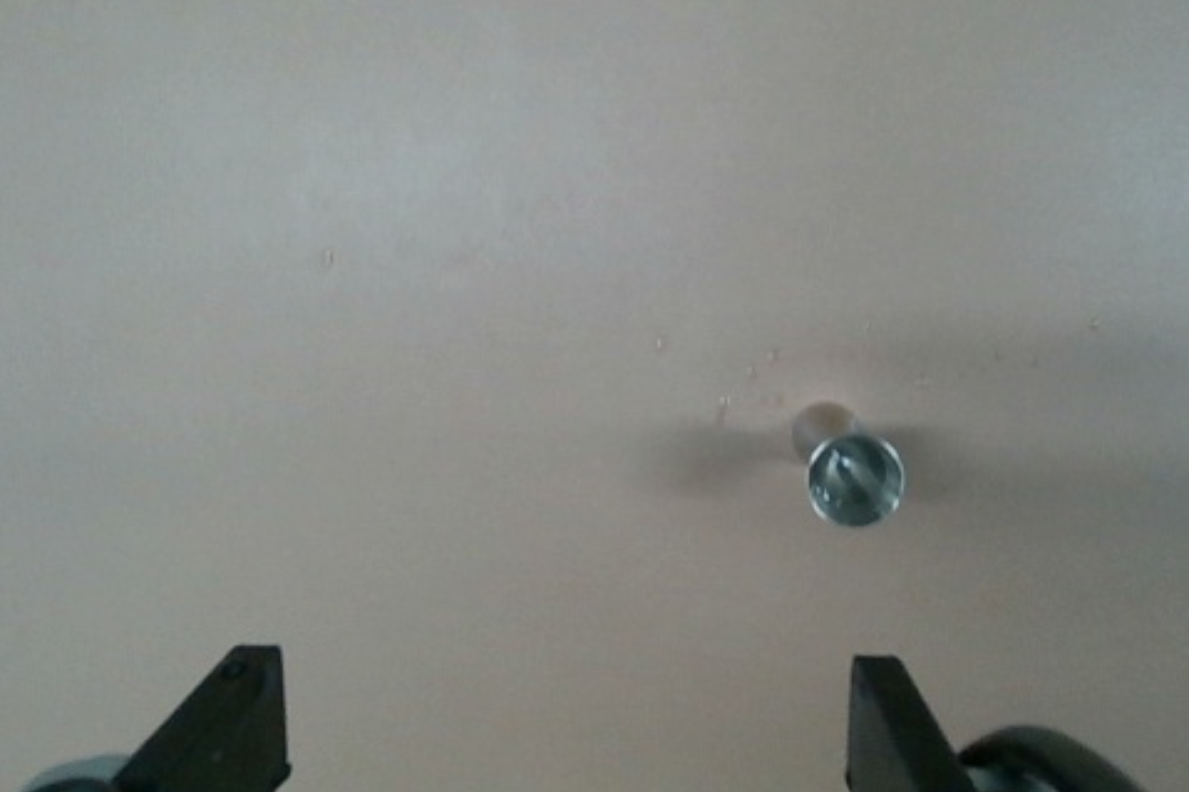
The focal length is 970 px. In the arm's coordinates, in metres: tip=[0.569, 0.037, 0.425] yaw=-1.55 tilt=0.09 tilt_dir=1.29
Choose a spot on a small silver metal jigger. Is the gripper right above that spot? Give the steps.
Small silver metal jigger: at (852, 480)
Going straight down, the gripper lands at: (675, 396)
Offset right in the image ~ 0.092 m
Offset up in the image ~ -0.030 m
Image right, in the arm's axes = (cos(yaw), sin(yaw)) = (cos(-1.55), sin(-1.55)) = (0.021, -1.000)
Image up, in the arm's axes = (-sin(yaw), cos(yaw)) = (1.000, 0.021)
Move = offset right * image right + offset up * image up = 0.092 * (0.021, -1.000) + (-0.030) * (1.000, 0.021) = (-0.028, -0.093) m
Target = tip + move = (0.569, 0.037) + (-0.028, -0.093) = (0.541, -0.056) m
Distance to move = sqrt((-0.028)**2 + (-0.093)**2) = 0.097 m
Lined up (within 0.02 m)? 0.097 >= 0.02, so no
